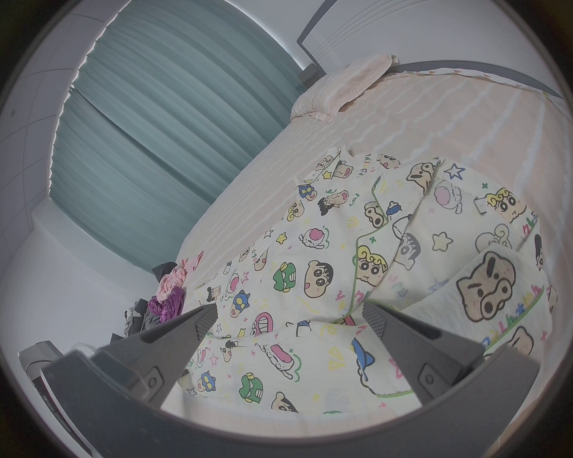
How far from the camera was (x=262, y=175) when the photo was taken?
2.152ft

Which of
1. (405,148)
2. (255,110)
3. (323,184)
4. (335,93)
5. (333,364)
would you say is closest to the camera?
(333,364)

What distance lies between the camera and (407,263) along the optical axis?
0.13m

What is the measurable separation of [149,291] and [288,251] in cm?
274.5

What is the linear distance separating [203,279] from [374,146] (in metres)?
0.62

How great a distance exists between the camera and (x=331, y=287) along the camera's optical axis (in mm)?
173

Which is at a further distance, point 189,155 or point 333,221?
point 189,155

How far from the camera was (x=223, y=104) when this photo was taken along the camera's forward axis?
42.10 inches

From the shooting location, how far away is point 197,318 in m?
0.07

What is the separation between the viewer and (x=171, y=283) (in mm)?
630

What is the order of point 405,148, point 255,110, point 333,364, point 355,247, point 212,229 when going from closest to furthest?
point 333,364, point 355,247, point 405,148, point 212,229, point 255,110

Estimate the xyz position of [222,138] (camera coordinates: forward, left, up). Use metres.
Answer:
(1.240, 0.588, 0.827)

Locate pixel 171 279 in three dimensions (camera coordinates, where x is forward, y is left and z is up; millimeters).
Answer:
(675, 605, -262)

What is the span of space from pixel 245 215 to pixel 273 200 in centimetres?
13.9

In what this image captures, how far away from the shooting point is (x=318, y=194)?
294 mm

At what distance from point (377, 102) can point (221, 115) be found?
1.31 meters

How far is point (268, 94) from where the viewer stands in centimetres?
110.5

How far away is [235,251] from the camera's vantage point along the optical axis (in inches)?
16.75

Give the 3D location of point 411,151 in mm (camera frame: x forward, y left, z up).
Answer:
(193, -202, 126)

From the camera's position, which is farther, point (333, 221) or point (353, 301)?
point (333, 221)

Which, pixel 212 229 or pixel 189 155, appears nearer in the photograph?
pixel 212 229

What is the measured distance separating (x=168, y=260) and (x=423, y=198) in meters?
2.58

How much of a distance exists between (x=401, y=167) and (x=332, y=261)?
0.16m
